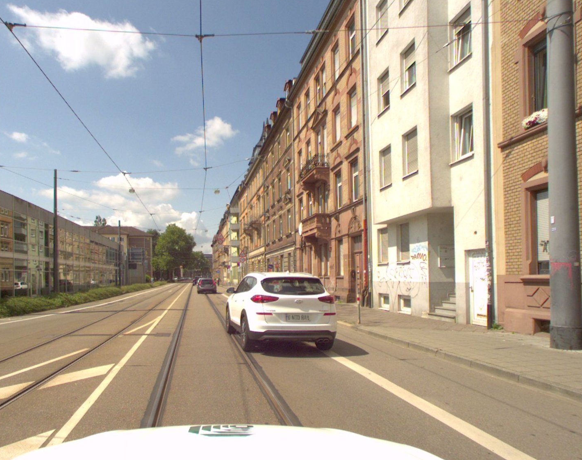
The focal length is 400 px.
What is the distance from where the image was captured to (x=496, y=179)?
1145 centimetres

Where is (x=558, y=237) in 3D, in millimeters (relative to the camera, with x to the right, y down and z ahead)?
(4796, 209, 8479)

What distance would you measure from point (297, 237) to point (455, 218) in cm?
1819

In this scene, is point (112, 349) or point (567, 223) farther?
point (567, 223)

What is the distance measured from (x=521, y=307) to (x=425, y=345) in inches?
123

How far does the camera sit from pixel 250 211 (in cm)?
5517

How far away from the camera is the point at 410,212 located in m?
14.2

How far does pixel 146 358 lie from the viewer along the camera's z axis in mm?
6822

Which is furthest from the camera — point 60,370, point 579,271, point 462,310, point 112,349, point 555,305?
point 462,310

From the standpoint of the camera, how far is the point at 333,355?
25.4 feet

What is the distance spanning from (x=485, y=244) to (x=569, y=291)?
11.3 feet

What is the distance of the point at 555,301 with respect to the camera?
27.5 ft

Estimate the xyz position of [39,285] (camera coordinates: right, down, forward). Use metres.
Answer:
(-19.47, 4.08, 27.50)

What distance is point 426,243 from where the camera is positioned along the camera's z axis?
14.4 meters

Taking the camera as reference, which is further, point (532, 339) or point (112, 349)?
point (532, 339)

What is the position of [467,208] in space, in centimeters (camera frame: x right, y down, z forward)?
(477, -51, 1247)

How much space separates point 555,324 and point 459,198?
5220mm

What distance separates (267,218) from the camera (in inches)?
1644

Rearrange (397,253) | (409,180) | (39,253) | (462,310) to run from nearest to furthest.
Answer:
(462,310) < (409,180) < (397,253) < (39,253)

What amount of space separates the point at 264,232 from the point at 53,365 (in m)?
37.8

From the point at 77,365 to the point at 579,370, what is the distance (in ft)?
25.3

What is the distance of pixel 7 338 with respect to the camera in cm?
870

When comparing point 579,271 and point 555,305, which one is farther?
point 579,271
